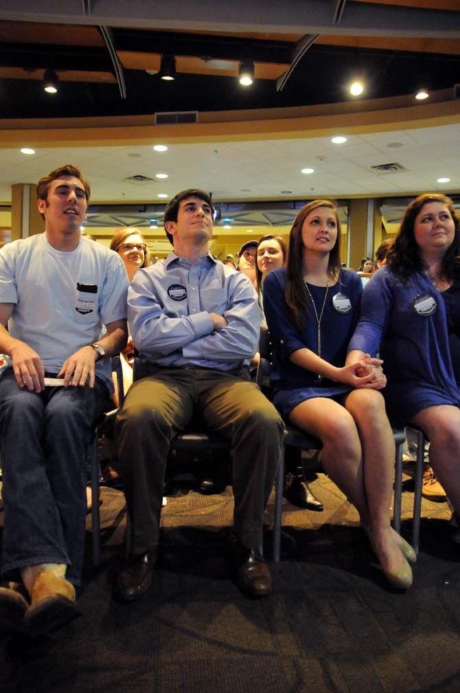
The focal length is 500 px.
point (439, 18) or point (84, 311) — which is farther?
point (439, 18)

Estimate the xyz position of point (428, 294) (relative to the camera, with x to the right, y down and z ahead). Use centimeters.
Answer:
(84, -22, 211)

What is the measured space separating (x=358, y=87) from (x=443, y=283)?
455 cm

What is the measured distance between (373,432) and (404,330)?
53 centimetres

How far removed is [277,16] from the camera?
417 centimetres

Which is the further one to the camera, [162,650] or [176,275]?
[176,275]

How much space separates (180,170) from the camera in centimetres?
821

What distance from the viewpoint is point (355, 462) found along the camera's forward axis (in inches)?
71.1

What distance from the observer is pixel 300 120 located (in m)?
6.27

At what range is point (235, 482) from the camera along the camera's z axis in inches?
68.7

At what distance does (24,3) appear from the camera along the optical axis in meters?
4.01

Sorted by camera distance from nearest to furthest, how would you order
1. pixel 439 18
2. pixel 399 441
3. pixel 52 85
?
pixel 399 441
pixel 439 18
pixel 52 85

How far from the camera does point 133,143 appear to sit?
675 cm

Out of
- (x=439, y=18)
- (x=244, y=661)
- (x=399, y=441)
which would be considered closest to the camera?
(x=244, y=661)

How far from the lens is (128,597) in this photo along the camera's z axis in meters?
1.61

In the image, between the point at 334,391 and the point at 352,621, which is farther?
the point at 334,391

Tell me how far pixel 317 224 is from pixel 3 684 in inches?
75.6

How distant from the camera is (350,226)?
10.4 metres

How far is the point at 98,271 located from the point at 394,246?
1312mm

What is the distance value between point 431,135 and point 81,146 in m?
4.68

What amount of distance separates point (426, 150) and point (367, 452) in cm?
645

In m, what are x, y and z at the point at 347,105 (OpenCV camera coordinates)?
(1.45, -2.99, 6.17)

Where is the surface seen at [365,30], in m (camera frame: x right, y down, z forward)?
(1.17, -2.72, 4.29)
